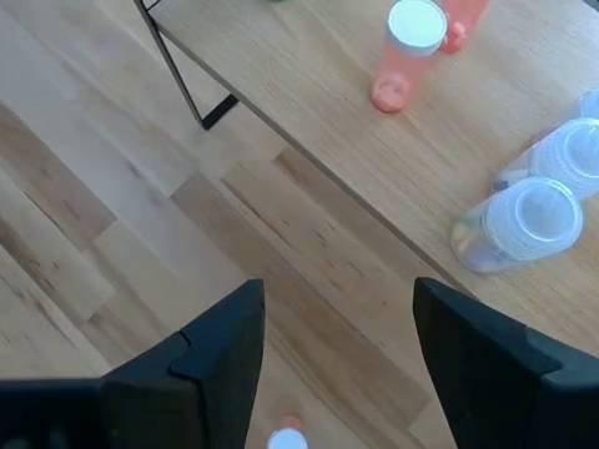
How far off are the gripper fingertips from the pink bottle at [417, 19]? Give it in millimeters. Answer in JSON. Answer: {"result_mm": 133}
